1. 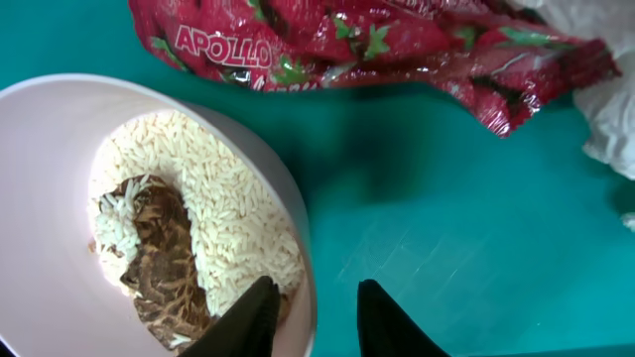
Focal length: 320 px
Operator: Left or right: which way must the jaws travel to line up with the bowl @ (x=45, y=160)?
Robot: Left
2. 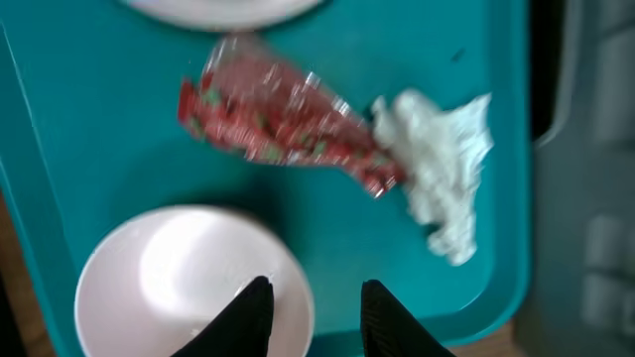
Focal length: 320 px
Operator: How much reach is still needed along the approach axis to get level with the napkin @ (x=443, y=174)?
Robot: 7.2 centimeters
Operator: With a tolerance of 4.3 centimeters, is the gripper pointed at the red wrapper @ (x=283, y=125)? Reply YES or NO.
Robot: YES
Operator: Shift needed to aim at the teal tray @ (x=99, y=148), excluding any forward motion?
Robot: Left 13.1 centimeters / up 0.4 centimeters
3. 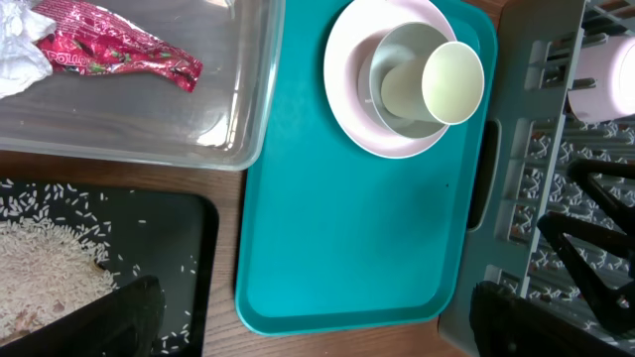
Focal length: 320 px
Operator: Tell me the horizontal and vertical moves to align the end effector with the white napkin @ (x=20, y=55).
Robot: Left 20.6 centimeters / up 5.2 centimeters
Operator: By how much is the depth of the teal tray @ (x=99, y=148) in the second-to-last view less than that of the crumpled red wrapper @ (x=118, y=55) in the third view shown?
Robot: 6.2 centimeters
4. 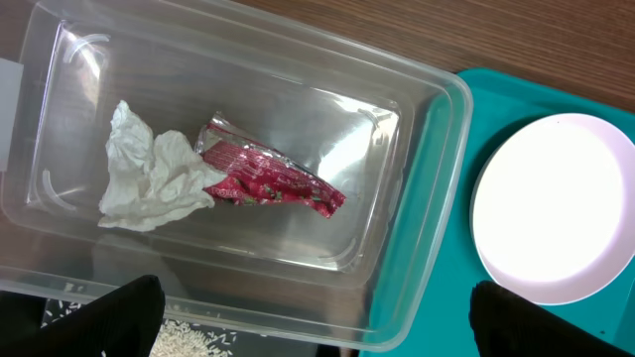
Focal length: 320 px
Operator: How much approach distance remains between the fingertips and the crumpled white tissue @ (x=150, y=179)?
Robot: 14.9 centimeters
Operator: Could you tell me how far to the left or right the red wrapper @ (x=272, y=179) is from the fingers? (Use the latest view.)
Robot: Left 3.6 centimeters
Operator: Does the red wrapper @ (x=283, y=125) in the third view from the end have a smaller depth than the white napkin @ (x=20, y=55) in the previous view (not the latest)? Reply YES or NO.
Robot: YES
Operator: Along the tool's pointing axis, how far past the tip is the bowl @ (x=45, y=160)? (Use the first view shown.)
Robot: 3.8 centimeters
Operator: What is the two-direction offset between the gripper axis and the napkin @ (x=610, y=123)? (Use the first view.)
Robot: Right 6.9 centimeters / up 5.1 centimeters
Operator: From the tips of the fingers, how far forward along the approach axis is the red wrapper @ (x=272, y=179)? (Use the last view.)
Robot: 16.2 centimeters
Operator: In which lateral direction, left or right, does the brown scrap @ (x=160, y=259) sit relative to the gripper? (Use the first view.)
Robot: Left
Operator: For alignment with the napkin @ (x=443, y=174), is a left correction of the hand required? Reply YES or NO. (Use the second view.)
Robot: NO
